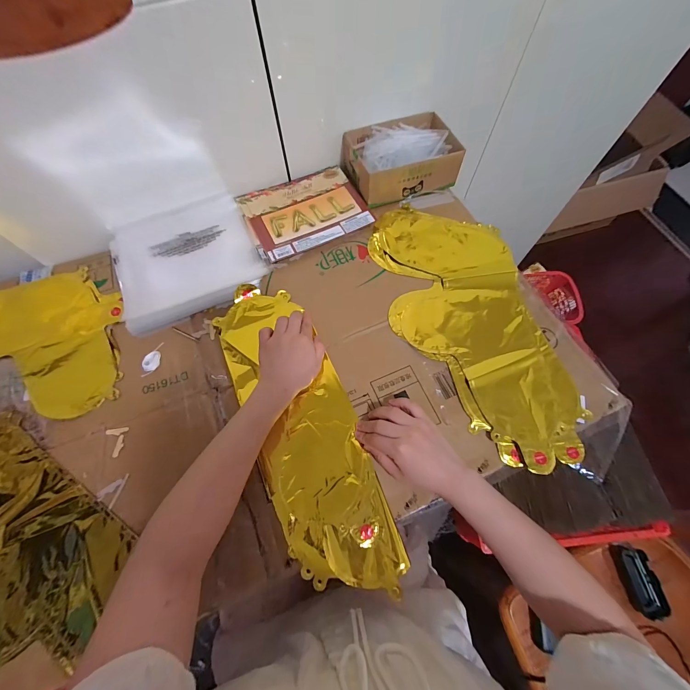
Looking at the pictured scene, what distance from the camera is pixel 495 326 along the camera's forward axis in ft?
1.52

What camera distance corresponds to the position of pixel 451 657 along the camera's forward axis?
0.26m

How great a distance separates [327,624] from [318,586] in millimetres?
63

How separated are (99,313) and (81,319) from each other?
0.03 m

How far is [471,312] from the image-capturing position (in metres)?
0.48

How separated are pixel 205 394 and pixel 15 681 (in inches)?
13.12

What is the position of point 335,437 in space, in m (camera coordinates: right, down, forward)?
(-0.013, 0.123, 0.406)

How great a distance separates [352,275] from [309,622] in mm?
485

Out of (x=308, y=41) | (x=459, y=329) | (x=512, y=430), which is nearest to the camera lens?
(x=512, y=430)

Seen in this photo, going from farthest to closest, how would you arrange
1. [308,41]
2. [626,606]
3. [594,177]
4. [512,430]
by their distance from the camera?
[594,177], [626,606], [308,41], [512,430]

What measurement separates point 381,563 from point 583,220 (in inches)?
82.47

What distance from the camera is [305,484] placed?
0.38 meters

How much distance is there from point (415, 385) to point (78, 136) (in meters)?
0.61

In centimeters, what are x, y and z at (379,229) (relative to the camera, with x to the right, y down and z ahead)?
(6.2, -20.6, 54.6)

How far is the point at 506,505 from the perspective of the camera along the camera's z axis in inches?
13.85

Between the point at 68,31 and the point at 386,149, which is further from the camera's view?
the point at 386,149

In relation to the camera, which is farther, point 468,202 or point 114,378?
point 468,202

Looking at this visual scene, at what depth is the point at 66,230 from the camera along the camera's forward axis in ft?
1.70

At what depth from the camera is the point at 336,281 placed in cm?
50.8

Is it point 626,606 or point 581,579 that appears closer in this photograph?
point 581,579

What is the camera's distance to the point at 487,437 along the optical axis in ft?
1.33

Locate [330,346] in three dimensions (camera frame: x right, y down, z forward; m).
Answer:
(-0.021, 0.002, 0.460)

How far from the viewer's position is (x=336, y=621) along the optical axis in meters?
0.37
